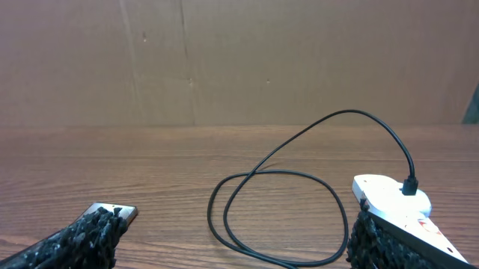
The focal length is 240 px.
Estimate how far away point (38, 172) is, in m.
0.47
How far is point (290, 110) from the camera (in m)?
0.61
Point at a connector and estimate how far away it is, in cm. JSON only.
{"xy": [409, 186], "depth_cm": 27.8}
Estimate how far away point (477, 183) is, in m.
0.39
